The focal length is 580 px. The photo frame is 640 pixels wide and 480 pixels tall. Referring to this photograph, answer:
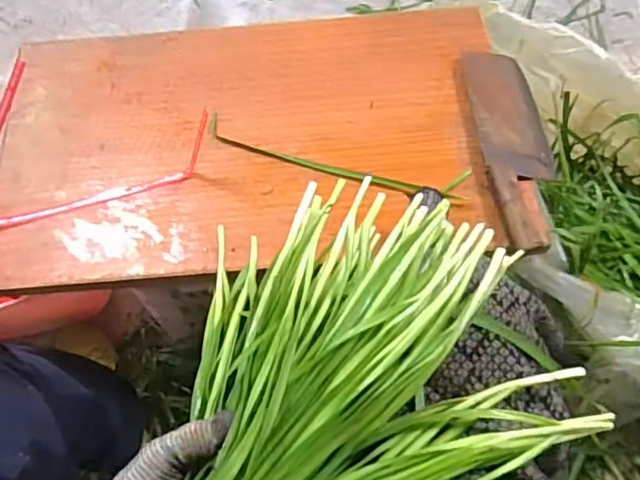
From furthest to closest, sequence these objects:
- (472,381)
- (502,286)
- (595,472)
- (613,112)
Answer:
(613,112) > (595,472) > (502,286) > (472,381)

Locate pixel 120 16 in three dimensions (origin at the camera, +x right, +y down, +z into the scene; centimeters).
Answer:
(-42.0, -47.0, 121.8)

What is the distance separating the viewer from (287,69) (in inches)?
29.62

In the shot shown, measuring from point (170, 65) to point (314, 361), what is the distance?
0.530 meters

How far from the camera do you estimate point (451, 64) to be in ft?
2.457

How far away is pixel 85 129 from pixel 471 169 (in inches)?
18.13

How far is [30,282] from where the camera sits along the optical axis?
61.8 cm

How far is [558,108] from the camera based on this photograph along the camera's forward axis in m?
0.878

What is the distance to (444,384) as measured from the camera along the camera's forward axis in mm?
399

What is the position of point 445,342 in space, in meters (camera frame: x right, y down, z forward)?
(0.077, 0.063, 0.365)

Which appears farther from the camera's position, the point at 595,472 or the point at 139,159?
the point at 595,472

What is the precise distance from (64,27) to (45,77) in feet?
1.885

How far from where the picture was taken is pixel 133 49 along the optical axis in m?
0.757

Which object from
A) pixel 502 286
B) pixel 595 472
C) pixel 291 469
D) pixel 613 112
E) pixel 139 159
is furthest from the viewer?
pixel 613 112

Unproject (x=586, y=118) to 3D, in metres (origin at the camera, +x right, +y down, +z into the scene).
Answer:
(0.410, -0.187, 0.921)

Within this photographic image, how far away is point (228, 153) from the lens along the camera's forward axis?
26.68 inches

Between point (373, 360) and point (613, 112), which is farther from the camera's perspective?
point (613, 112)

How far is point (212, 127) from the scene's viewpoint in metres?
0.692

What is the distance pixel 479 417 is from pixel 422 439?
4.4cm

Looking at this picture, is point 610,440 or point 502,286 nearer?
point 502,286

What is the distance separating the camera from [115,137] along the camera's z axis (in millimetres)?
695

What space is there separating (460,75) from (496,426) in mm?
479

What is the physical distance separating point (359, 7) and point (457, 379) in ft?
3.364
